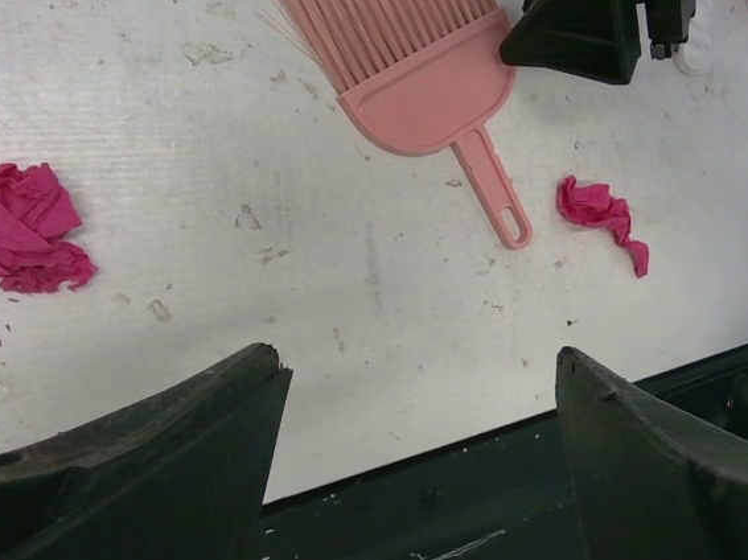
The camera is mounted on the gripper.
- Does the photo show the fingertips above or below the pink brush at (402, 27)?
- below
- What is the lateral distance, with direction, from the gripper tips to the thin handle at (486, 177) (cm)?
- 3.4 centimetres to the right
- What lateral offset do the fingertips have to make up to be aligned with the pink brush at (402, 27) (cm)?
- 1.6 centimetres to the left
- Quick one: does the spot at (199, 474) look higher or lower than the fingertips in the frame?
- lower
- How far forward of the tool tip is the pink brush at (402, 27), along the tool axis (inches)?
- 9.2 inches
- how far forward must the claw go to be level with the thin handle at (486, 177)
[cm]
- 19.5 centimetres
